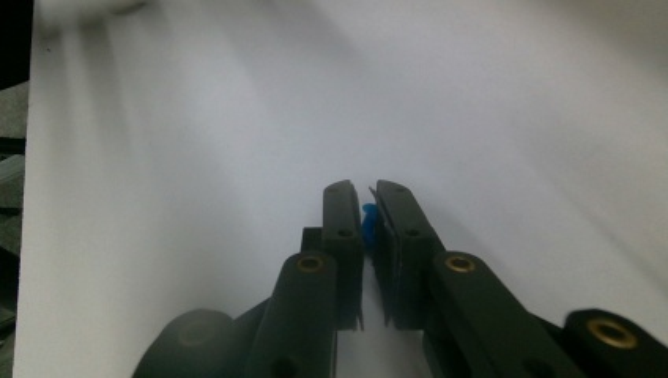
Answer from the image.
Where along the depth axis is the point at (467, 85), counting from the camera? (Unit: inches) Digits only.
5.5
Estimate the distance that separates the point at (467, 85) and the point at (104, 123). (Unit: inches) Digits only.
6.3
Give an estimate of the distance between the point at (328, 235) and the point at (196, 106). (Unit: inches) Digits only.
4.3
